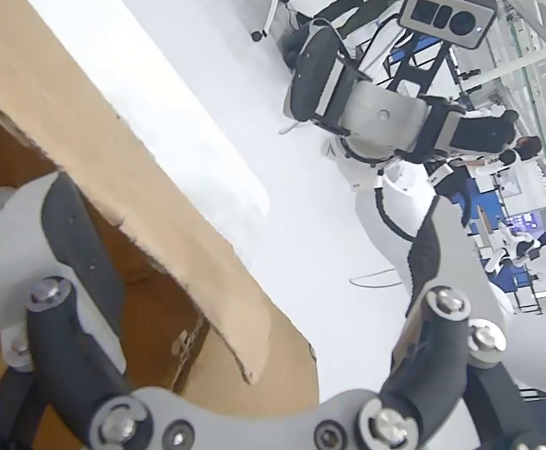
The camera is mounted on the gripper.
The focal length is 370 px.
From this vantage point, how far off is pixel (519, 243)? 513.9 cm
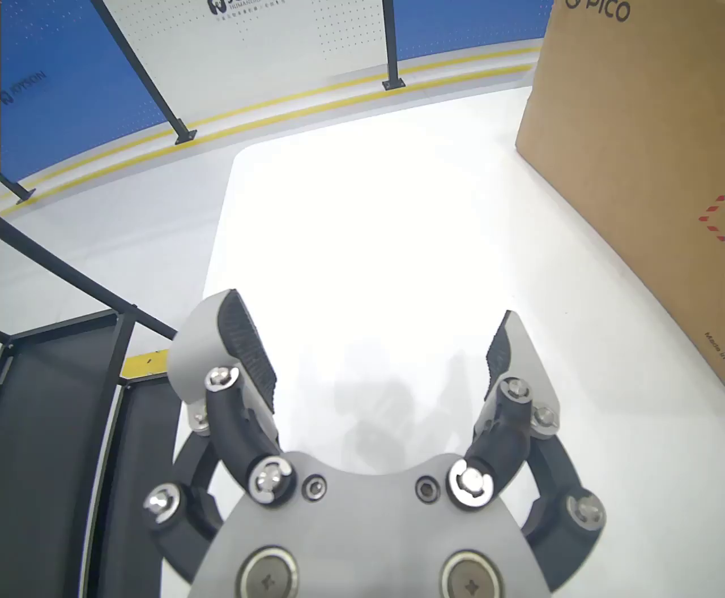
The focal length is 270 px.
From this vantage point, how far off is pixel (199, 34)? 141.5 cm
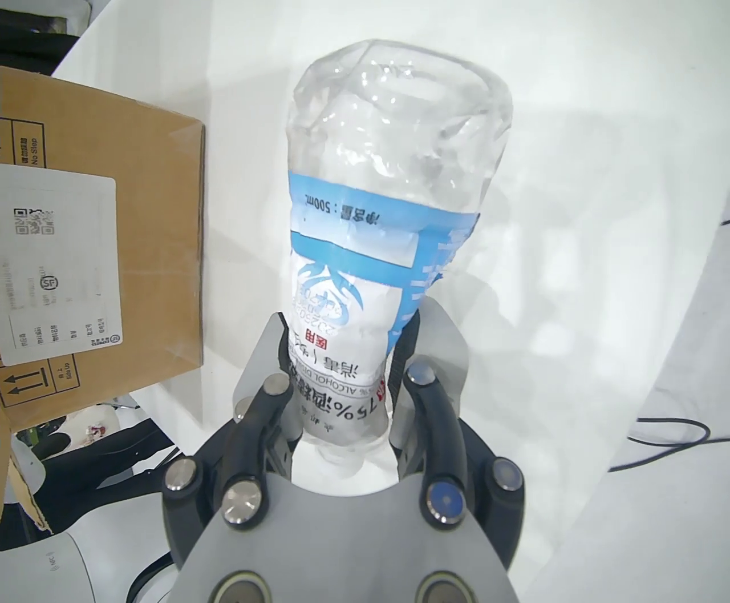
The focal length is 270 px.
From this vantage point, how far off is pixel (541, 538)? 13.1 cm
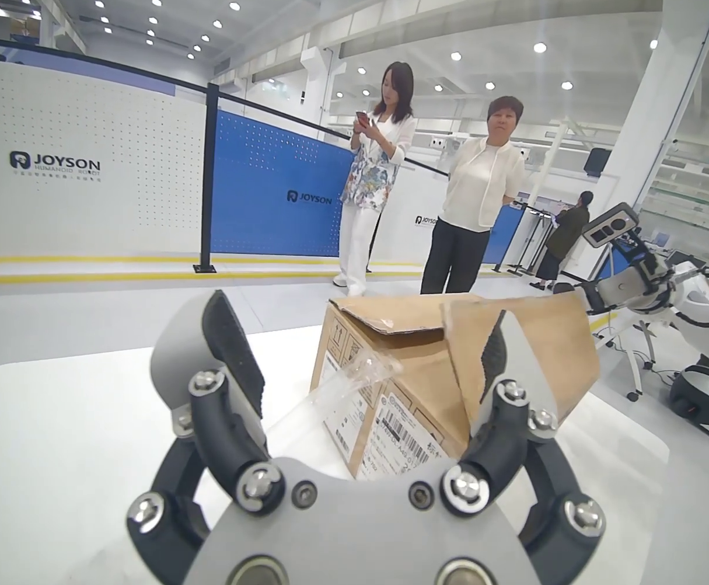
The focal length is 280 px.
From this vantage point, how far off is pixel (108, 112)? 143.1 cm
